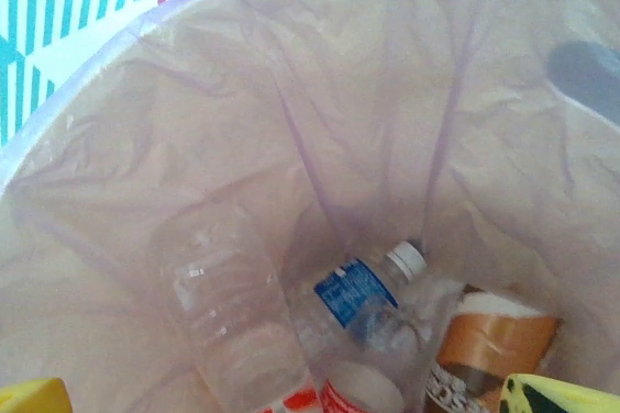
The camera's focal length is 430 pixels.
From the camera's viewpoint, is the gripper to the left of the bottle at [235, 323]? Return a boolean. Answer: False
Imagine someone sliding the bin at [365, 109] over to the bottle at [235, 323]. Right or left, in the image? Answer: Left.
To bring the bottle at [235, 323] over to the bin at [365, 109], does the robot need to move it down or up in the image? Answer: Up.
